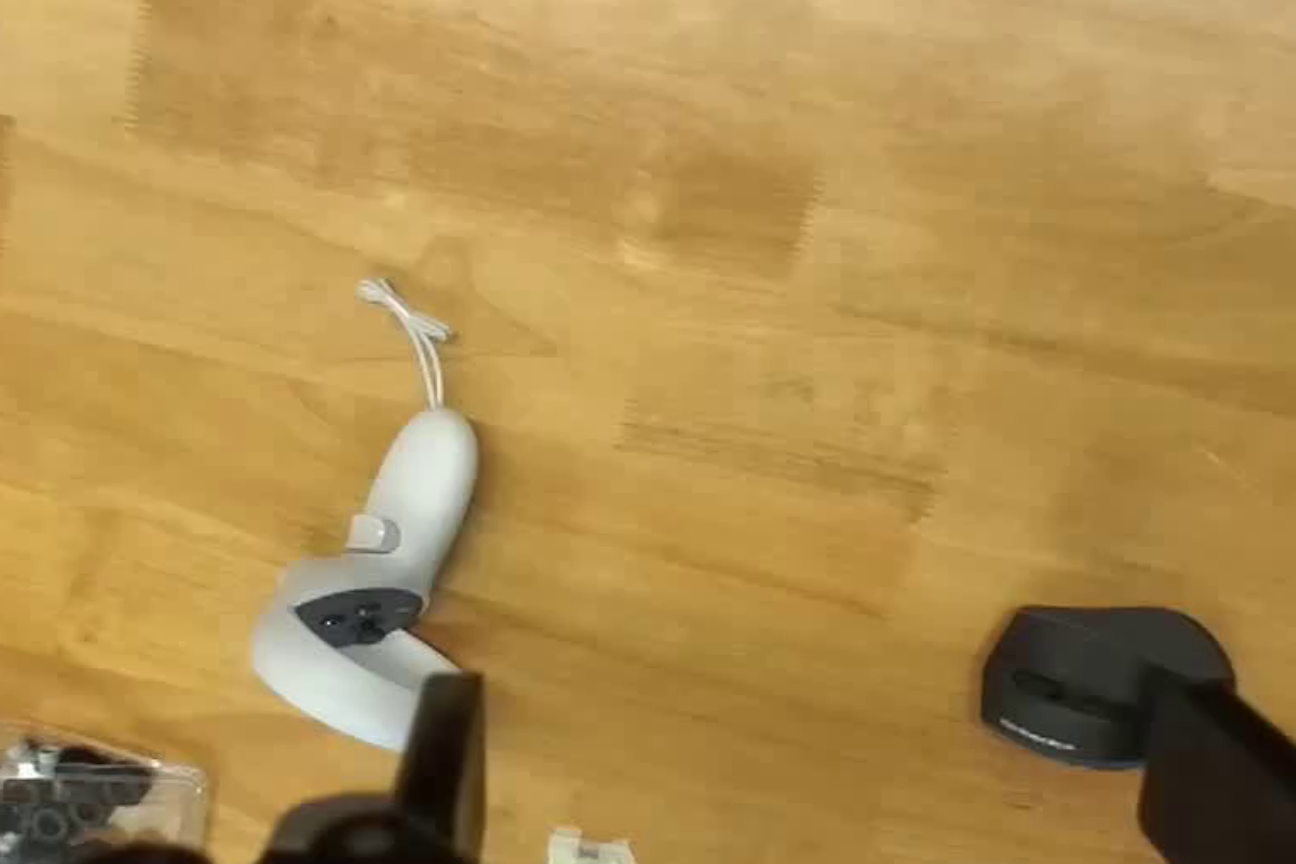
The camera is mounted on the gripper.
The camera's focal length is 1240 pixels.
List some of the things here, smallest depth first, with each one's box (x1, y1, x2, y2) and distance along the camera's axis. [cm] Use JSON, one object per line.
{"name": "white VR controller", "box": [251, 280, 478, 751], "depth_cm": 50.2}
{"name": "black 3D mouse", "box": [980, 606, 1234, 770], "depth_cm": 51.3}
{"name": "black screw knob", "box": [105, 763, 154, 807], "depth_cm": 58.3}

